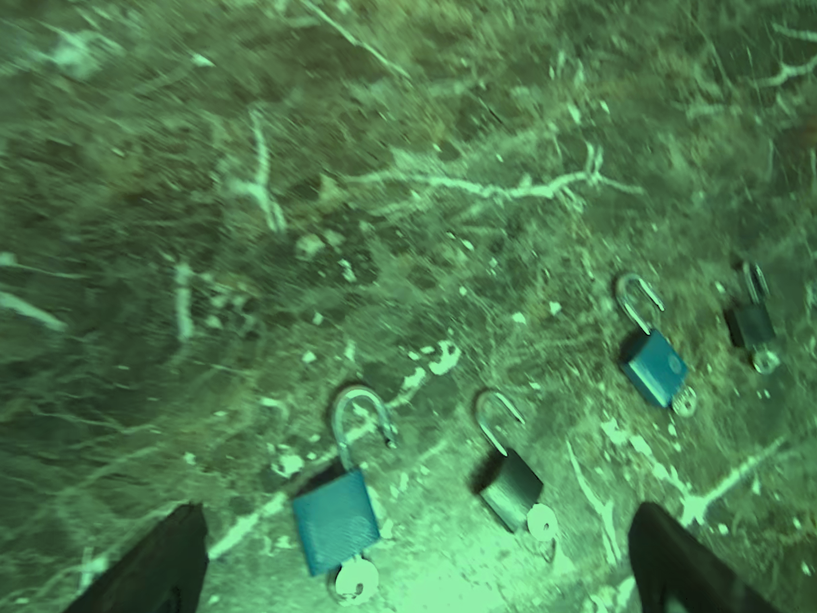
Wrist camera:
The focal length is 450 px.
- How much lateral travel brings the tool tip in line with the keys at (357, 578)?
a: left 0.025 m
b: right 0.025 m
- a: left 0.025 m
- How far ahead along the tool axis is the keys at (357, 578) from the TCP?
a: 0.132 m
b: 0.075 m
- b: 0.075 m
